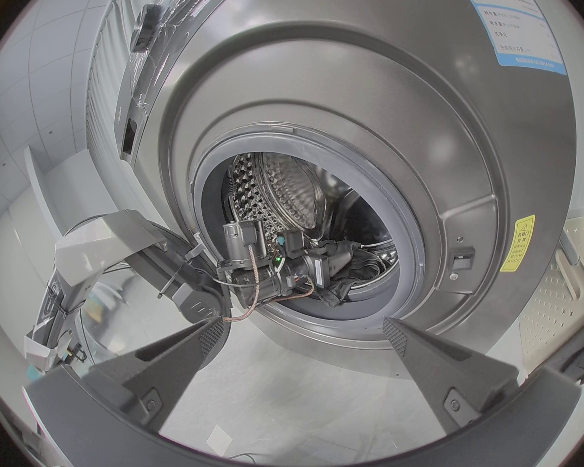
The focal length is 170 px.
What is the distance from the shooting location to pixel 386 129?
8.8cm

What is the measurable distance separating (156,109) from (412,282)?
13.40 inches

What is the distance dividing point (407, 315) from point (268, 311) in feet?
0.950

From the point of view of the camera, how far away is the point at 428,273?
131mm

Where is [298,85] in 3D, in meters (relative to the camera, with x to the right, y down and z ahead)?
(0.003, -0.097, 0.093)

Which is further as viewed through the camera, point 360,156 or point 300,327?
point 300,327

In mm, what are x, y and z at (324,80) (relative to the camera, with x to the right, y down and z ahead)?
(19, -94, 84)

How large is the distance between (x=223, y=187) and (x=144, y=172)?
17.5 cm

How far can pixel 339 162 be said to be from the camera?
11.3cm

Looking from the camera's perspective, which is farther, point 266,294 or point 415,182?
point 266,294

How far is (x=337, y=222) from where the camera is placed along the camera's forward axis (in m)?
0.491

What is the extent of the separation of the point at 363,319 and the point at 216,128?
0.300m

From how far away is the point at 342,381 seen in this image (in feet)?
1.349

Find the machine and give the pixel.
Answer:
(305, 324)

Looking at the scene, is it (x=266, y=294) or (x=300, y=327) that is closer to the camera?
(x=266, y=294)

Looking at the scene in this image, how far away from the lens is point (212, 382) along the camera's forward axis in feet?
1.821

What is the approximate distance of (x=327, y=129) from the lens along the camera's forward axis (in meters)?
0.106

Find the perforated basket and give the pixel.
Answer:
[568, 276]

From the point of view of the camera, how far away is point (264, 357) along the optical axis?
1.924 feet
